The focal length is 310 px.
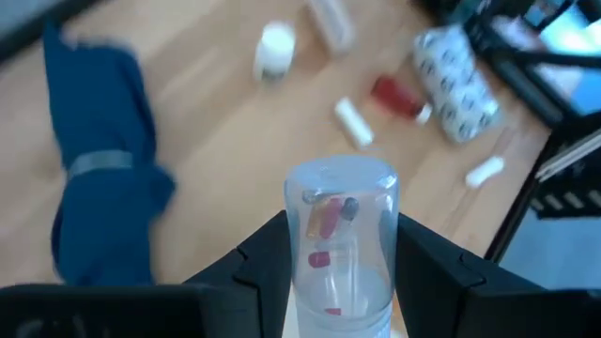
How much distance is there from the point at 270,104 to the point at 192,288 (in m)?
0.453

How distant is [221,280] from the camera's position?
2.34 inches

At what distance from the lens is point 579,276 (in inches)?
64.42

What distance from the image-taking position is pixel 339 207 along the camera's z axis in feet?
0.342

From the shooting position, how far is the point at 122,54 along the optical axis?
14.49 inches

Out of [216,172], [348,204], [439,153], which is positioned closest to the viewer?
[348,204]

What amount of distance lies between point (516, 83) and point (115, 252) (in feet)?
2.414

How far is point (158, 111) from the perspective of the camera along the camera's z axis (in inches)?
16.71

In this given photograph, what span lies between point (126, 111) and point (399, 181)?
409mm

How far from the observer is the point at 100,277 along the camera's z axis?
0.326 m

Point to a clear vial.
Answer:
(341, 239)

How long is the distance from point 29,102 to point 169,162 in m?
0.184

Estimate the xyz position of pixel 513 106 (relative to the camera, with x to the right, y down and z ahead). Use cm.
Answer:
(42.3, -13.2, 60.6)

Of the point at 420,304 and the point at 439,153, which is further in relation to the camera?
the point at 439,153

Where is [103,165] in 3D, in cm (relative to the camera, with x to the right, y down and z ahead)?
(-21.9, -0.7, 33.1)

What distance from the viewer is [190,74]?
44.6 cm

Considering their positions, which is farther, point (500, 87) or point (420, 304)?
point (500, 87)

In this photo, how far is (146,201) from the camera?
35.3 centimetres
